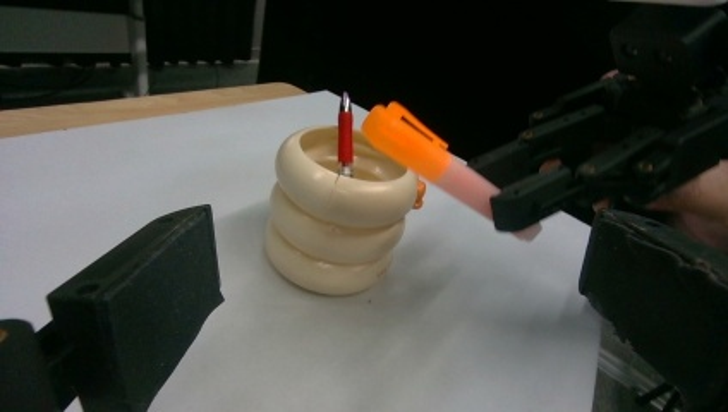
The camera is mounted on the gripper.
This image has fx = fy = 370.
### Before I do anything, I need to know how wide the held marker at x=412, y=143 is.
About 0.7 inches, judging by the image.

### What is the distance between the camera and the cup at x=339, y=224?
It's about 9.4 inches away.

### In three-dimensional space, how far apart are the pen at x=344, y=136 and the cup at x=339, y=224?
approx 3.1 inches

